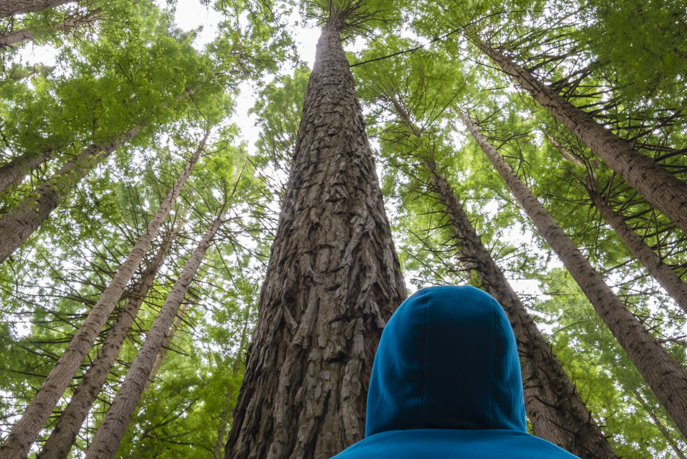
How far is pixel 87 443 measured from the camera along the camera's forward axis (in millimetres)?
8912

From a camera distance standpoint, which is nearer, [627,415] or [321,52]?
[321,52]

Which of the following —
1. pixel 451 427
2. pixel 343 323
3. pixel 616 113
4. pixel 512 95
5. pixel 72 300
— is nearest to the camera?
pixel 451 427

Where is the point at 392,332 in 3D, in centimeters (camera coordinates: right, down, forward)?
(13, 27, 117)

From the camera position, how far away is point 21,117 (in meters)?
6.83

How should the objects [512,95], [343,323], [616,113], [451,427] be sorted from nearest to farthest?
[451,427], [343,323], [616,113], [512,95]

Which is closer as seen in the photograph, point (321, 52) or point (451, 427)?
point (451, 427)

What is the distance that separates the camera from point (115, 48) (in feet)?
30.2

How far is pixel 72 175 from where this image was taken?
7008mm

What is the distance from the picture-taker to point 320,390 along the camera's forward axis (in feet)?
4.67

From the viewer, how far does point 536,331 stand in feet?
16.4

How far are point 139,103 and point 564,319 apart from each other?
37.9 feet

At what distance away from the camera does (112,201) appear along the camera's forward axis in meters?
8.09

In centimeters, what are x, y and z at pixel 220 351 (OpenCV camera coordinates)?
(-272, 272, 978)

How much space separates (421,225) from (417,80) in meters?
3.95

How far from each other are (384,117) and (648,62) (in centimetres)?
567

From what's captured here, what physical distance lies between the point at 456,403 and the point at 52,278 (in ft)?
31.3

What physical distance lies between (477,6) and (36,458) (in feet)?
31.2

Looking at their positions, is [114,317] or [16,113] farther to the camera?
[114,317]

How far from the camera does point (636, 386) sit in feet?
32.1

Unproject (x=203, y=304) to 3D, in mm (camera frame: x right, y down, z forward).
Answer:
(-3510, 1925, 11265)

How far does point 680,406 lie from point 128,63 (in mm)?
8748

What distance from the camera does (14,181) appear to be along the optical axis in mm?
7660
